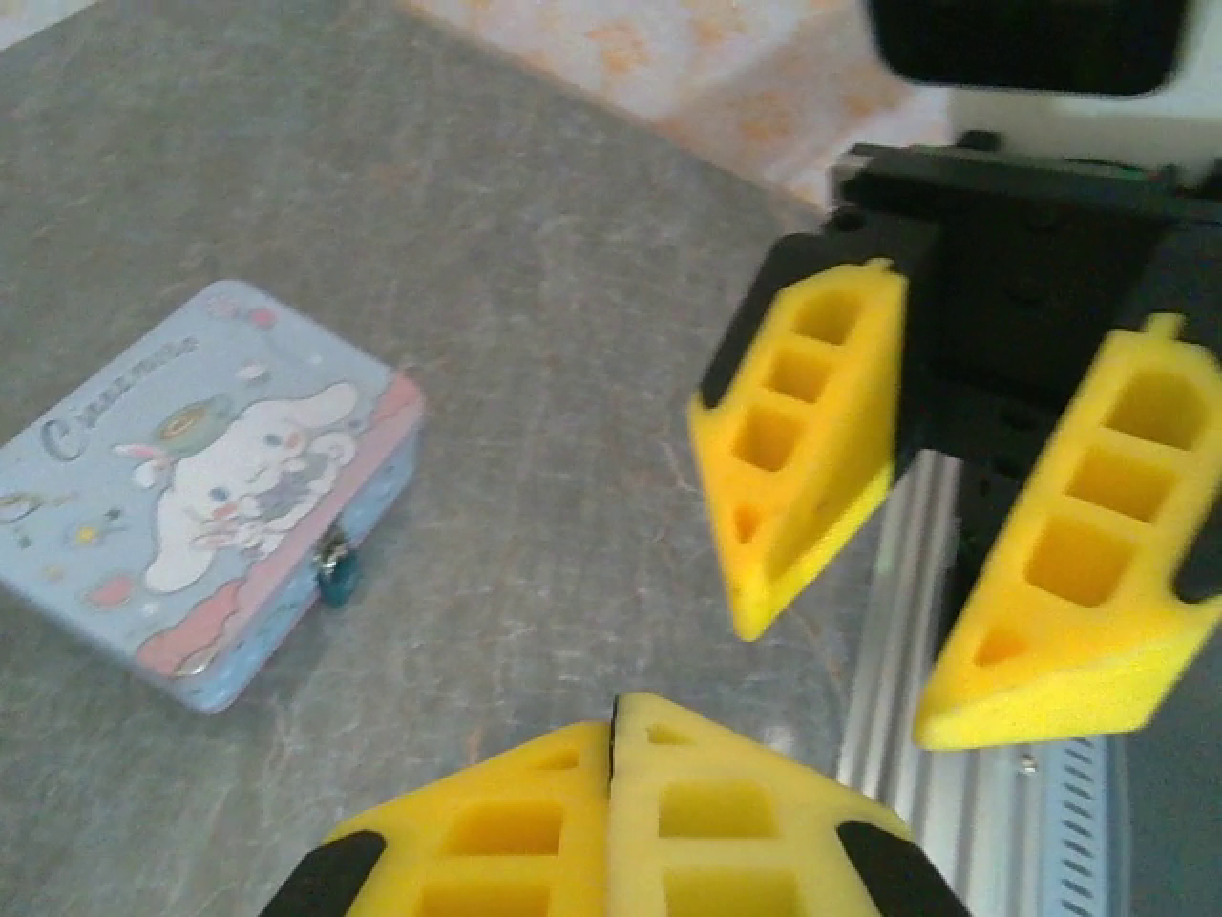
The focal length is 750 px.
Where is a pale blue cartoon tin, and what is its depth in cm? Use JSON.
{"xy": [205, 486], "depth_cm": 32.8}
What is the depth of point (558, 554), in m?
0.439
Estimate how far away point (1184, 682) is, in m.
0.515
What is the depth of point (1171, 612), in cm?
9.3
